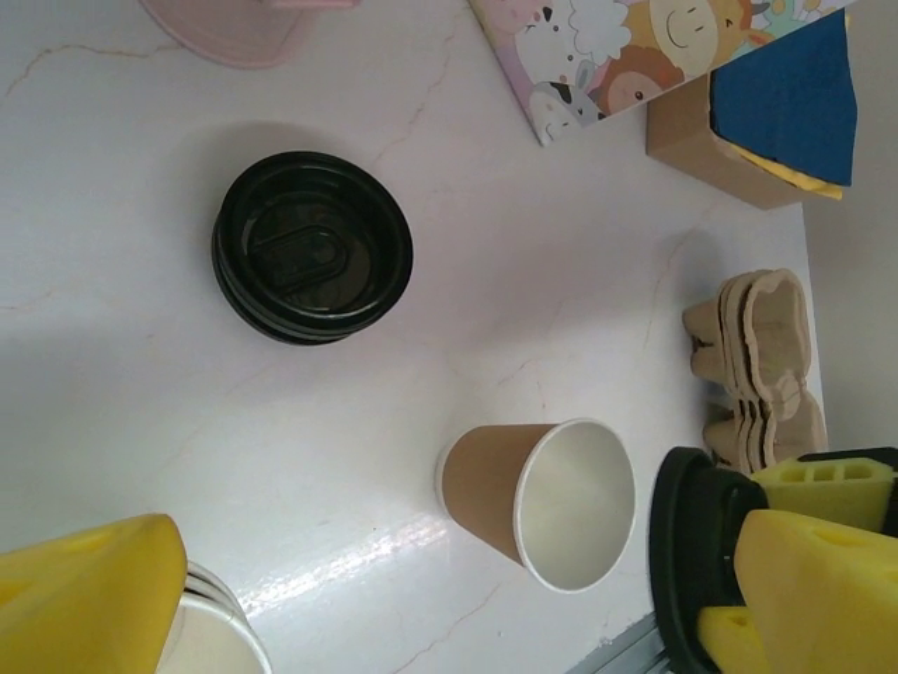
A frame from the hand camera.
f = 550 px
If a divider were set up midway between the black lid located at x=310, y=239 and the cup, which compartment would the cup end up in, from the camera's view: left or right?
right
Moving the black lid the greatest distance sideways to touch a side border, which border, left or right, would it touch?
right
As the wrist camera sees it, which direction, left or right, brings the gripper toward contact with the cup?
right
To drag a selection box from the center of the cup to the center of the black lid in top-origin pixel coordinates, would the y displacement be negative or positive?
negative
